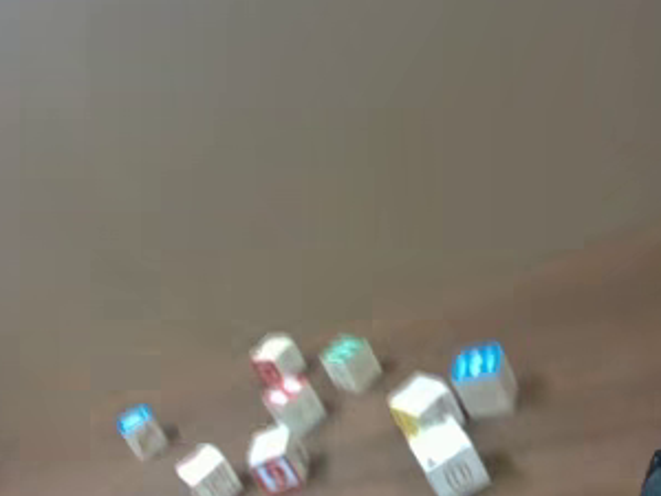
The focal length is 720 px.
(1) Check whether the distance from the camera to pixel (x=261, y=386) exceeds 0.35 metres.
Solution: yes
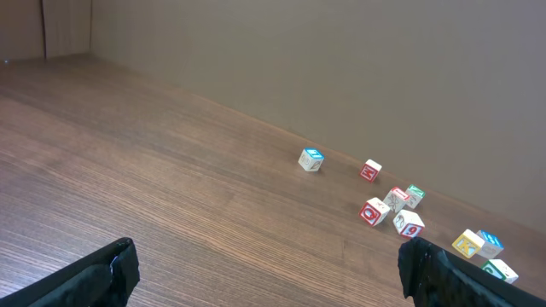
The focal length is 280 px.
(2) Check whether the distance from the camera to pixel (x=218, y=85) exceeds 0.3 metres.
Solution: yes
